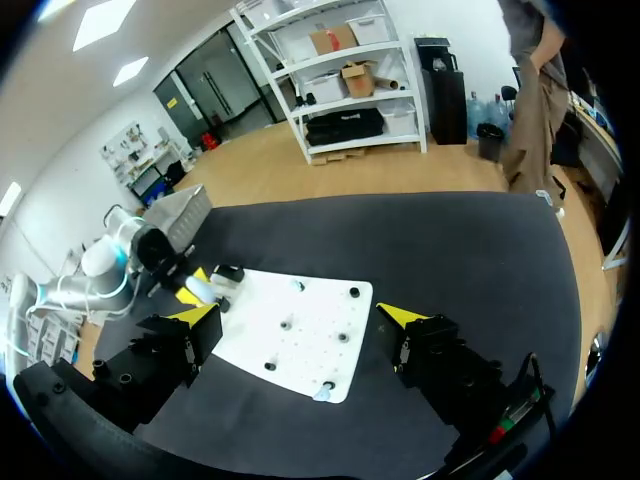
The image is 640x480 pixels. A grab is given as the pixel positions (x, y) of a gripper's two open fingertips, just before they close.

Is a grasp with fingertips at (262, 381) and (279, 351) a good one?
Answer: Yes

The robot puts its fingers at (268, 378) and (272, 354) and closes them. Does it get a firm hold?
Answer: Yes

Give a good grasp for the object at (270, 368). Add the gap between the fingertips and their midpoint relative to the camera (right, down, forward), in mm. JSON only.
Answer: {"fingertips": [[267, 378], [272, 355]], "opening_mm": 33, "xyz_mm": [-47, 173, 234]}

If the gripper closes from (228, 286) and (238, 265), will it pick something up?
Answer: Yes

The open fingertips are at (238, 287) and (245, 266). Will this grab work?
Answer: Yes

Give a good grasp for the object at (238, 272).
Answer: [[230, 262], [236, 292]]

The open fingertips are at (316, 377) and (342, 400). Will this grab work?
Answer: Yes

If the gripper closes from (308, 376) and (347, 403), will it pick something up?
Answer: Yes

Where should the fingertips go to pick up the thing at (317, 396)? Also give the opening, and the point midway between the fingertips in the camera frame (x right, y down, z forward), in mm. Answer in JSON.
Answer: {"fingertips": [[314, 405], [334, 376]], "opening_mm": 44, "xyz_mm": [20, 178, 191]}

